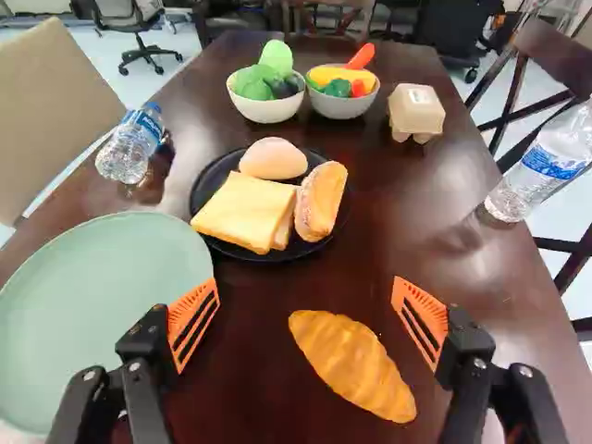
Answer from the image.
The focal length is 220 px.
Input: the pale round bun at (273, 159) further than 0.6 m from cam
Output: No
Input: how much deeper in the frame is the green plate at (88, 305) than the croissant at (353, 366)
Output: 0.058 m
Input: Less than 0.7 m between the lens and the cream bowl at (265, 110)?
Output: Yes
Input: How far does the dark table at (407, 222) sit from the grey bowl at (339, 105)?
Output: 0.281 m
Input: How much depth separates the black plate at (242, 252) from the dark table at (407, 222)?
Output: 0.056 m
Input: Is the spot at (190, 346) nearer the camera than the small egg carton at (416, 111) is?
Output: Yes
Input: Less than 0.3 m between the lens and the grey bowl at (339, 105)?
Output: No
